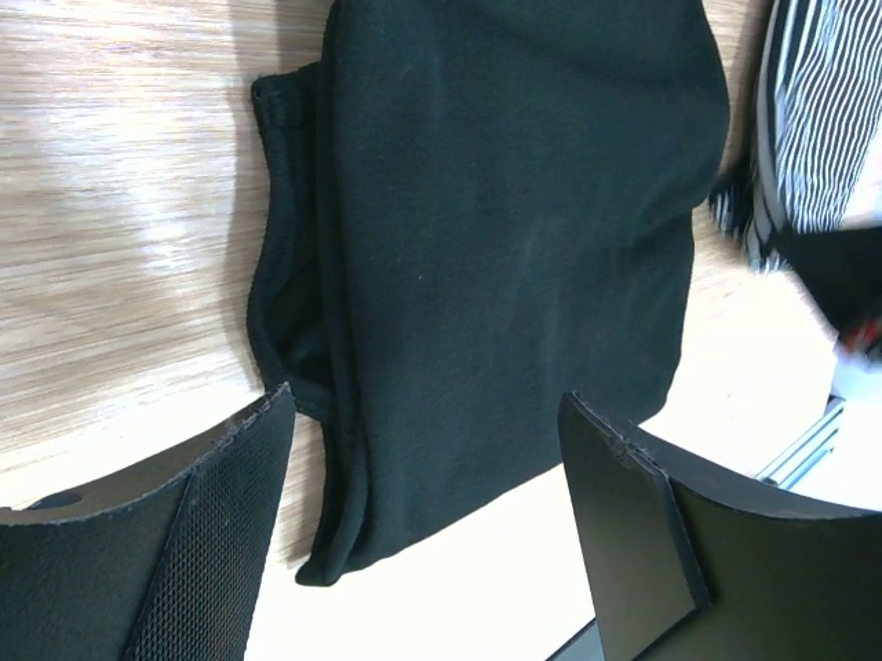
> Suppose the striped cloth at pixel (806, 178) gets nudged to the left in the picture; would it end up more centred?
Yes.
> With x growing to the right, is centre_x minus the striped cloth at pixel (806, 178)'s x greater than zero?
No.
